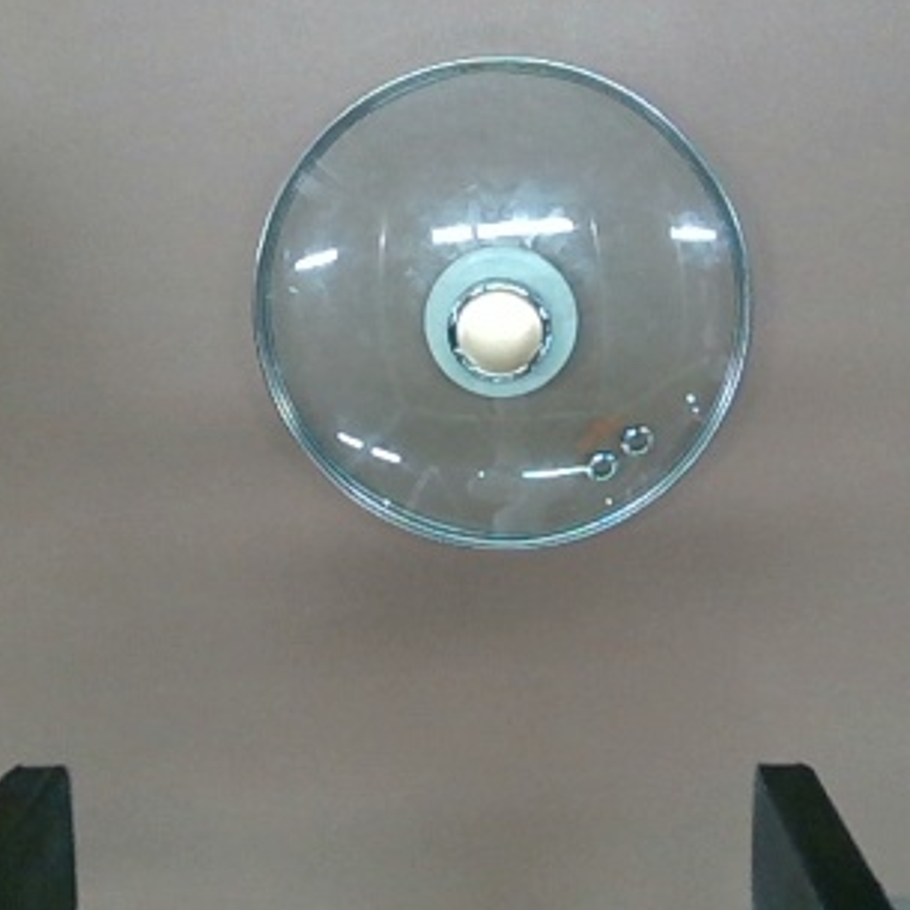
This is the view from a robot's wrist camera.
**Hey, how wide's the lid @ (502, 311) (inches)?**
About 9.3 in.

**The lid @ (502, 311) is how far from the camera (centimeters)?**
51.2 cm or so.

